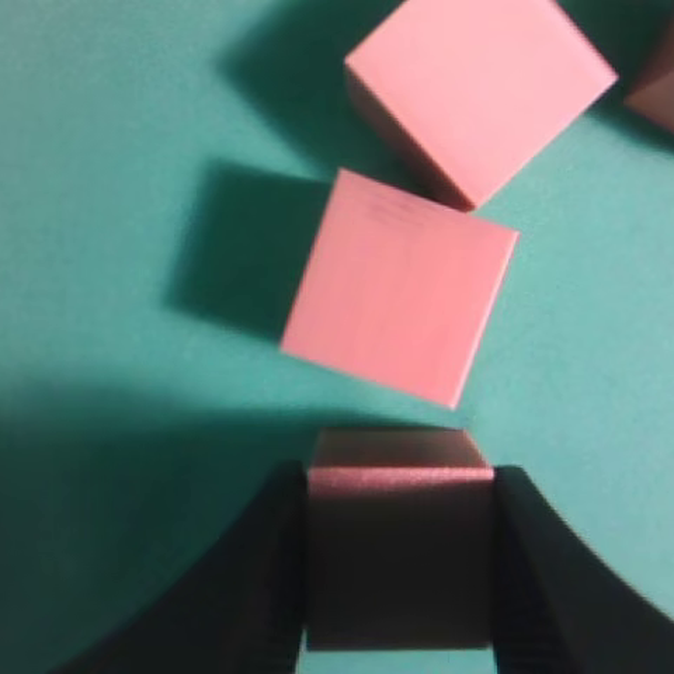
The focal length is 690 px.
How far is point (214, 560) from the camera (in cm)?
8.6
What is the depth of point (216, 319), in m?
0.134
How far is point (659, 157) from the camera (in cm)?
13.8
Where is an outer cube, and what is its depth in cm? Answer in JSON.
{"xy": [400, 499], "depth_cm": 10.8}
